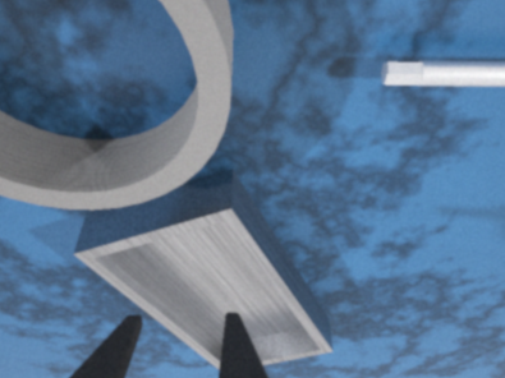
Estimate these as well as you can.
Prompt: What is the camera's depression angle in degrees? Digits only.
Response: 43

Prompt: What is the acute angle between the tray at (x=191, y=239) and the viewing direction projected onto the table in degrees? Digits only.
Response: 23

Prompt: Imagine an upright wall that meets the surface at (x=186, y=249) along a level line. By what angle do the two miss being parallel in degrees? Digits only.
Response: 90

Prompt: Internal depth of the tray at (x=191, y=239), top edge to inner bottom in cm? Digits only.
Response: 1.4

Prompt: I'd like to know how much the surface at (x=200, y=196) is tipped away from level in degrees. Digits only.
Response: 90

